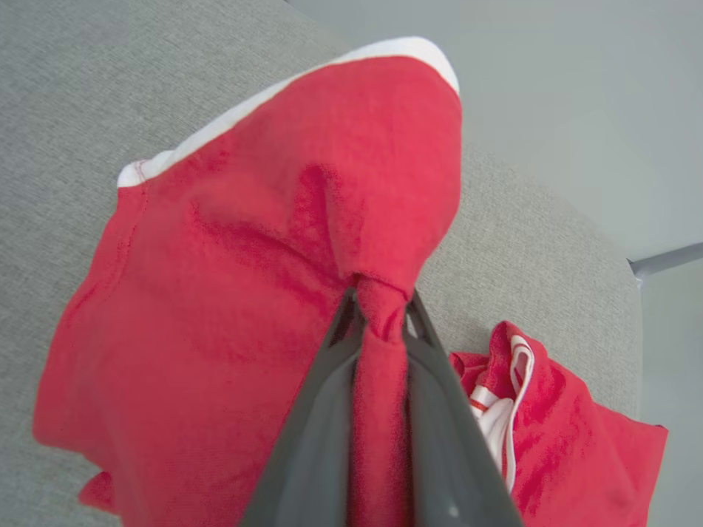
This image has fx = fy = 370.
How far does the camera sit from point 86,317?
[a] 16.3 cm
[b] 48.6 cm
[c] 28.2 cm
[a]

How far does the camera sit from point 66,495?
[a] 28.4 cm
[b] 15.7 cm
[b]

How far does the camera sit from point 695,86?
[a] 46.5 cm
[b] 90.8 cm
[a]

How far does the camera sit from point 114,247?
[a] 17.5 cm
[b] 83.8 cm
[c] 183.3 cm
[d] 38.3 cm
[a]

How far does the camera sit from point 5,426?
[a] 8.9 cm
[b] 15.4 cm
[b]

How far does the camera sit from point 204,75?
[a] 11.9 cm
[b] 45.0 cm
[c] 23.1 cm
[c]

